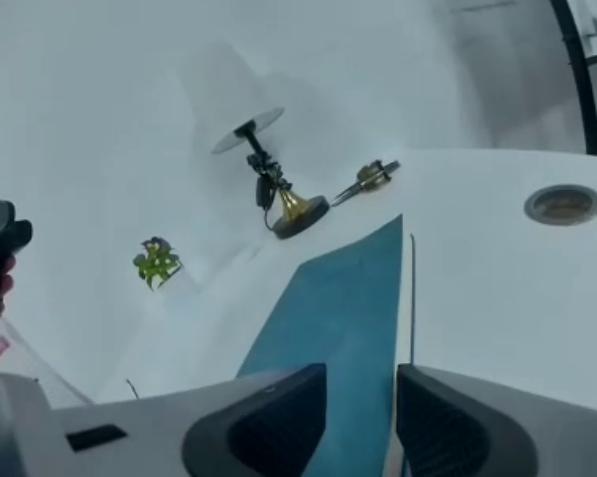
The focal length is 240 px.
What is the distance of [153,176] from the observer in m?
0.586

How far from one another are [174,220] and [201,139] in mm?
211

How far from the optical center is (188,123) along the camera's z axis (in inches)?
21.78

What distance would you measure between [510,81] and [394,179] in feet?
2.119

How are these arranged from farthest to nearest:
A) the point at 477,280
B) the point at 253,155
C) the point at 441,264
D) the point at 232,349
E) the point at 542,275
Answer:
the point at 253,155
the point at 232,349
the point at 441,264
the point at 477,280
the point at 542,275

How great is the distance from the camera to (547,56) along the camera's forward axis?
450 mm

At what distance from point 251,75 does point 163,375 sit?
51.5 centimetres

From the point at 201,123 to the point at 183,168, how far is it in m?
0.192

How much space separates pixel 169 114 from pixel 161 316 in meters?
0.486

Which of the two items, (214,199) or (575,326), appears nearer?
(575,326)

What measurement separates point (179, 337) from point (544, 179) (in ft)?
1.897

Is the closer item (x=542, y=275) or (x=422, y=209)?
(x=542, y=275)

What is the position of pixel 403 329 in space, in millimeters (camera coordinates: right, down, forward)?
(70, 64, 147)

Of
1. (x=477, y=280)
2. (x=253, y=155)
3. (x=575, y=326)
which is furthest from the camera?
(x=253, y=155)

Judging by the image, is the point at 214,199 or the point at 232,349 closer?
the point at 232,349

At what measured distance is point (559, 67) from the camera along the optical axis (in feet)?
1.496

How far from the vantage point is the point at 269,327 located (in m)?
0.257

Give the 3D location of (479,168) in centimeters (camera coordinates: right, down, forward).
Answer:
(24.9, -10.5, 26.7)

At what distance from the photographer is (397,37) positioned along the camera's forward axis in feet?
1.598

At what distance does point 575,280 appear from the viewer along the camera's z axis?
0.082 m

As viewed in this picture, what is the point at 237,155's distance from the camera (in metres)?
0.579

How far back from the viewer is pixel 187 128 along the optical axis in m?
0.556

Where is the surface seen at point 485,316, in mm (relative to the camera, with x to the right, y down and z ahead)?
(113, 49, 112)
